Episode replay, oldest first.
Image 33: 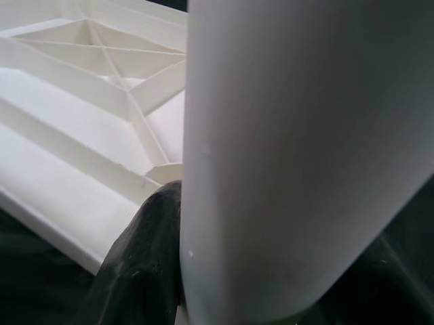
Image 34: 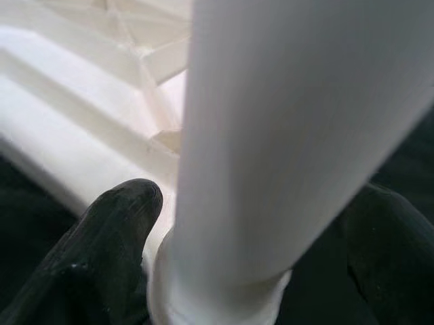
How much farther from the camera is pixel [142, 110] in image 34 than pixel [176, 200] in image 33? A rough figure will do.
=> 5 inches
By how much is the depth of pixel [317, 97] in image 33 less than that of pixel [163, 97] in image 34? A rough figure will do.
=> 6 inches
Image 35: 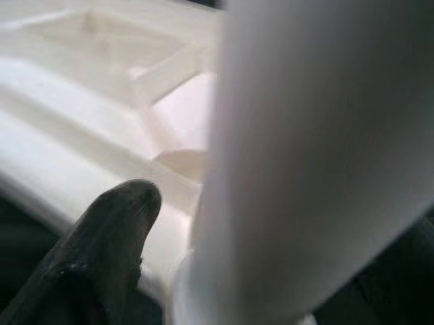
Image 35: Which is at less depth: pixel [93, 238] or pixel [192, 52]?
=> pixel [93, 238]
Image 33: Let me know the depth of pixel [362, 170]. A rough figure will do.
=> 2 inches
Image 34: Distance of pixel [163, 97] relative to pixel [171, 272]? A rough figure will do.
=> 6 inches
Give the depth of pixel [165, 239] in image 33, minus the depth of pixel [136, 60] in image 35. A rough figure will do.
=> -8 inches
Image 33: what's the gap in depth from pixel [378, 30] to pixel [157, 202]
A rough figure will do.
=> 1 inch
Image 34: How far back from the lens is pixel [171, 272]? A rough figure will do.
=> 3 inches
